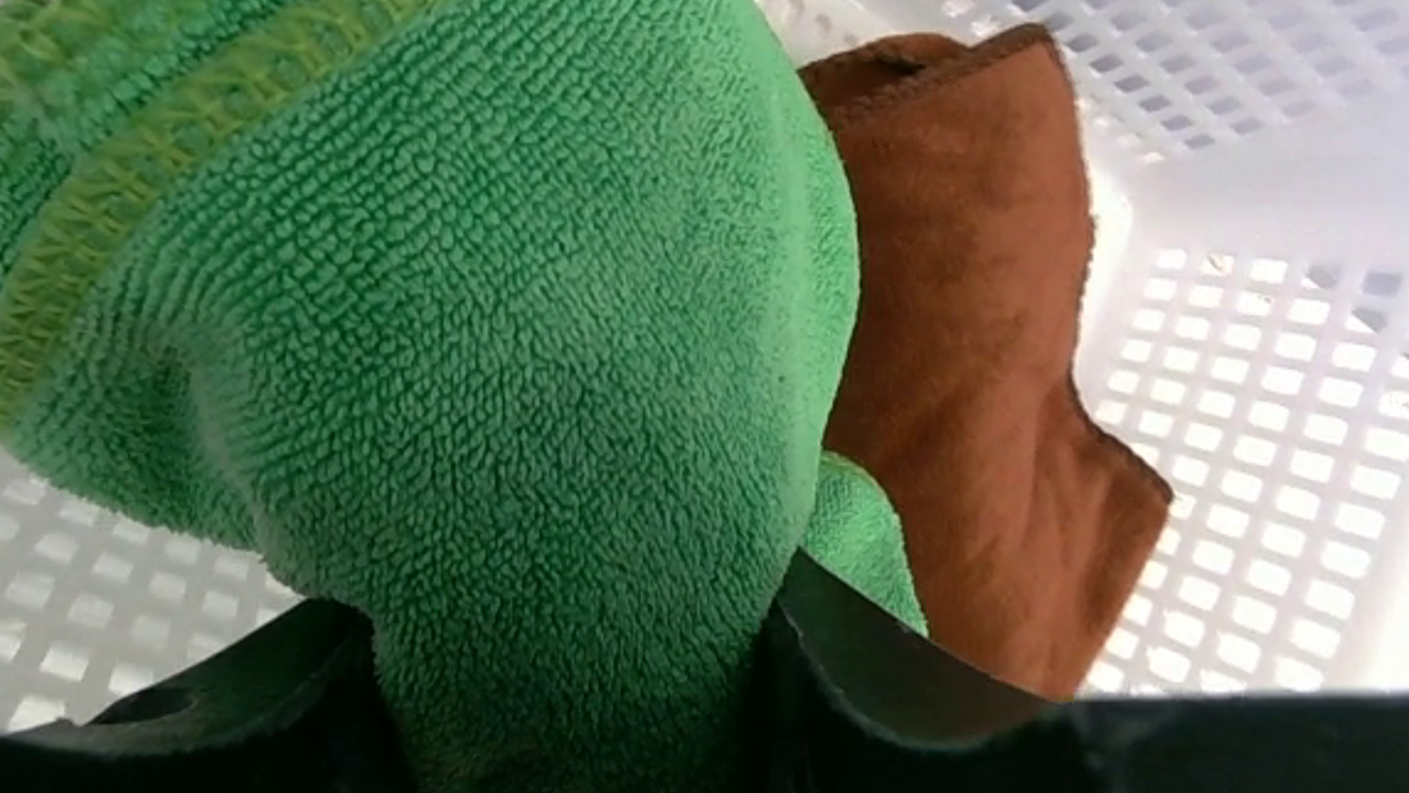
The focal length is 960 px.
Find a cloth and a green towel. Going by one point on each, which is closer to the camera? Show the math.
Cloth: pixel (1030, 513), depth ≈ 22.9 cm
Green towel: pixel (402, 235), depth ≈ 7.9 cm
Compare the depths: 7.9 < 22.9
Closer: green towel
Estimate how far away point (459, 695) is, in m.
0.09
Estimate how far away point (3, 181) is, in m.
0.08
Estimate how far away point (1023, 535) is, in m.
0.22
